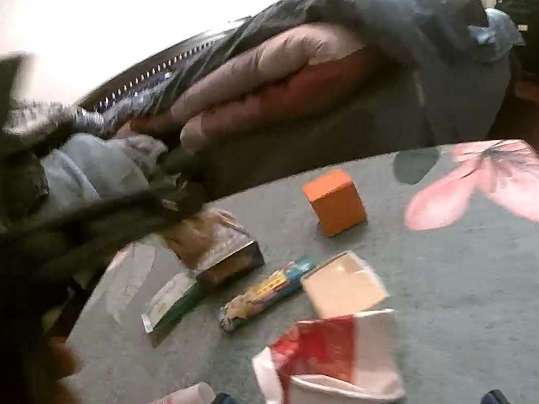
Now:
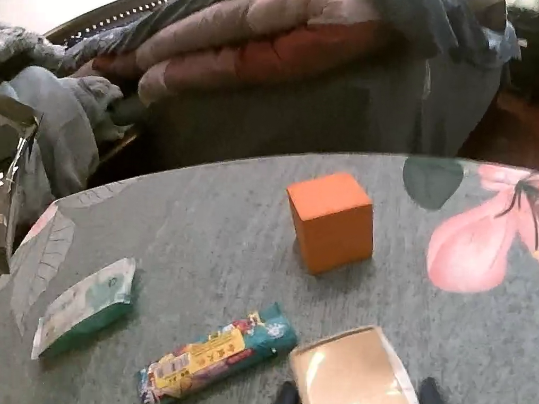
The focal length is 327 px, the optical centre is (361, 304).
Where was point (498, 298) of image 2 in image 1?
[457, 226]
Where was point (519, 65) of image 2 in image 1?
[526, 51]
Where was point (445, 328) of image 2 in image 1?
[416, 251]
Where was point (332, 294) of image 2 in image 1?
[343, 245]
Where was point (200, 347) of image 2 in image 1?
[258, 286]
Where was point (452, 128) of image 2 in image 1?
[466, 125]
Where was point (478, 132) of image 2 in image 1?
[503, 126]
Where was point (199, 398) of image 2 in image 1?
[259, 318]
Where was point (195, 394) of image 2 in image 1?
[256, 316]
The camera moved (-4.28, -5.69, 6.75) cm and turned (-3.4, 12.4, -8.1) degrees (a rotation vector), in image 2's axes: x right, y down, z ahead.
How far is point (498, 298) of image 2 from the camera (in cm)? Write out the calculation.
Match in image 1: (457, 226)
Lens distortion: too large to triangulate
Depth: about 15.6 cm
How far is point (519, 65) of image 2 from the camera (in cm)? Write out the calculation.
Match in image 1: (526, 51)
Lens distortion: too large to triangulate
Depth: about 169.1 cm
